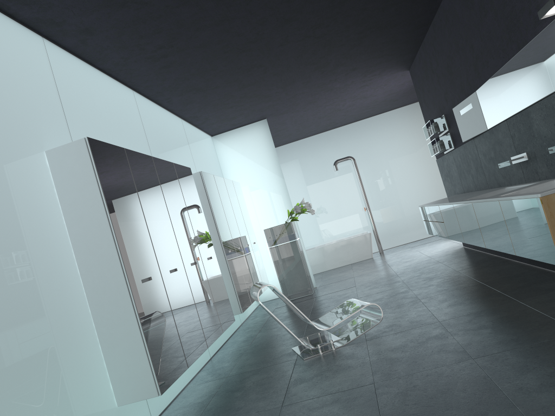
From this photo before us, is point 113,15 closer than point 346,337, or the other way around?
point 113,15

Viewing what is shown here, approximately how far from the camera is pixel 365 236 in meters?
12.7

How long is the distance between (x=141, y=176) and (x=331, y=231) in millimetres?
9600

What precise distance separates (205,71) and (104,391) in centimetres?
445

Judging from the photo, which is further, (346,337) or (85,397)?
(346,337)

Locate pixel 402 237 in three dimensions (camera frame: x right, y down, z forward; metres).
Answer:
(3.56, 0.54, 13.71)

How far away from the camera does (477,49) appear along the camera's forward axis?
19.4ft

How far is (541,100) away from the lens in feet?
15.4

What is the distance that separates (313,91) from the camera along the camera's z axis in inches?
367

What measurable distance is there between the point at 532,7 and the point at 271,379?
4.21 meters

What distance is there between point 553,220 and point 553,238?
0.13 metres

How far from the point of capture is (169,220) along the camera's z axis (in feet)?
17.3

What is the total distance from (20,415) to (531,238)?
12.9 ft

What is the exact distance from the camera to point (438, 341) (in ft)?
14.3

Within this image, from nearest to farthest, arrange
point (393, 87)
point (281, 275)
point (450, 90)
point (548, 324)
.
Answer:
1. point (548, 324)
2. point (450, 90)
3. point (281, 275)
4. point (393, 87)

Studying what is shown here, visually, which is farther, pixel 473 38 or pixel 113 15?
pixel 473 38

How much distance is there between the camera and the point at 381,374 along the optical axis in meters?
3.95

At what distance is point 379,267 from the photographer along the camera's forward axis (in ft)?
34.1

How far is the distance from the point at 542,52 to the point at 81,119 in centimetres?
441

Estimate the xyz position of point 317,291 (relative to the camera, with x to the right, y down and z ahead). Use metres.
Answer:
(0.80, 1.46, 9.61)

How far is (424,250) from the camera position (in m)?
11.1

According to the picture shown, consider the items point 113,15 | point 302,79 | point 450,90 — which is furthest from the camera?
point 302,79

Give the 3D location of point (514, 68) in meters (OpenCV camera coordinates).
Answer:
(2.45, -1.55, 4.97)
